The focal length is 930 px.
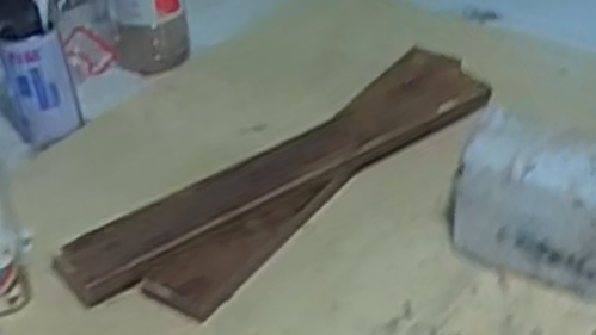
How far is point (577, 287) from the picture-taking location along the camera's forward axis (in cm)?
74.1

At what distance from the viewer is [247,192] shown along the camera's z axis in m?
0.807

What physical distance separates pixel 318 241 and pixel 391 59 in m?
0.322

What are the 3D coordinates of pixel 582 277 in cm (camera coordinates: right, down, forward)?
(22.4, 8.6, 73.2)

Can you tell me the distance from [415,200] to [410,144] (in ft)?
0.218

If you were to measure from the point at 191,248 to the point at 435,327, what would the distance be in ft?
0.661

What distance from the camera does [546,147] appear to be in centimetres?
73.9

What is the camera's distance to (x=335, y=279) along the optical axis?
758 millimetres

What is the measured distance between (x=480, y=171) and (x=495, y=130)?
3.9 centimetres

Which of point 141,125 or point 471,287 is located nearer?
point 471,287

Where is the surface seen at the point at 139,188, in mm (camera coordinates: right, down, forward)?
(-161, 22, 950)

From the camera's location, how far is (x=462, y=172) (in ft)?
2.428

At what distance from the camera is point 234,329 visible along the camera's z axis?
0.710 meters

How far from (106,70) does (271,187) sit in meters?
0.328

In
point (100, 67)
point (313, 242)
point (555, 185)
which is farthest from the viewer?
point (100, 67)

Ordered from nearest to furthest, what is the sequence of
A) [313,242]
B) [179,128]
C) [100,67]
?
[313,242] → [179,128] → [100,67]

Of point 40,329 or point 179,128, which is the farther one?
point 179,128

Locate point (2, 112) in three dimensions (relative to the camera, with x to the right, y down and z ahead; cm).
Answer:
(-31.6, -5.9, 100.5)

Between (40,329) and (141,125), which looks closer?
(40,329)

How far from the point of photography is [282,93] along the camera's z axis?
969mm

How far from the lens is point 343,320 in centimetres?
72.6

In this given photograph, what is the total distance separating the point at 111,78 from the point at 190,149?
0.585 ft

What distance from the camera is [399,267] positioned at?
2.532ft
